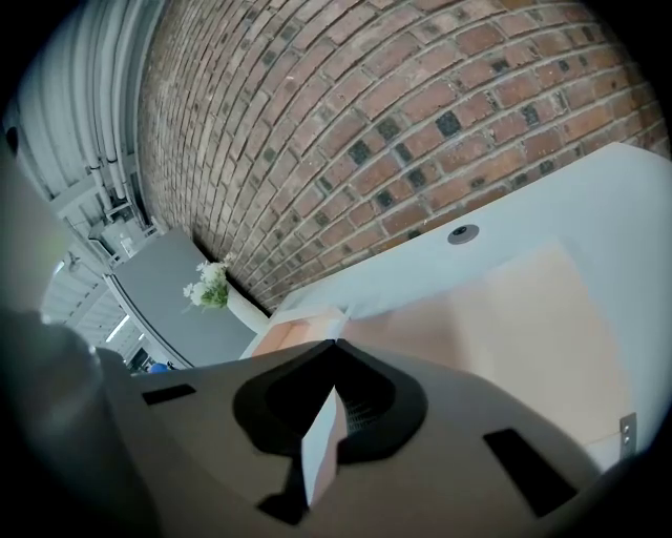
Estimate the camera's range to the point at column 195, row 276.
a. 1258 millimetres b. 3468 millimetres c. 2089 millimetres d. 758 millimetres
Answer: d
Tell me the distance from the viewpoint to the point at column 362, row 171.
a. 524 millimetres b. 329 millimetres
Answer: b
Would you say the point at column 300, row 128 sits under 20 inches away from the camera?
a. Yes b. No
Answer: a
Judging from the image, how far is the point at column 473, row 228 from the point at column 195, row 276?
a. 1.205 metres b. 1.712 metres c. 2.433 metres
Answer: a
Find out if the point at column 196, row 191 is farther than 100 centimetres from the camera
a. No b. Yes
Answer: a
